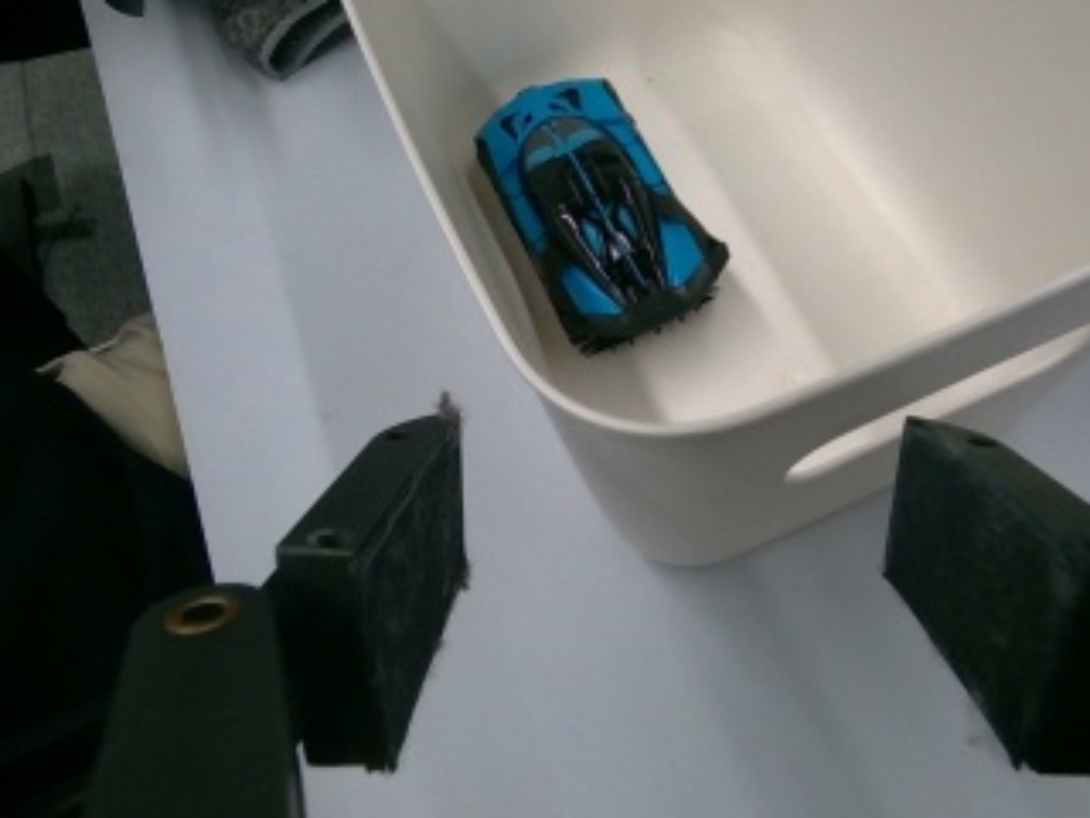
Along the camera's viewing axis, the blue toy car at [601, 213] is 288 mm out.
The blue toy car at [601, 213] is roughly 61 mm across.
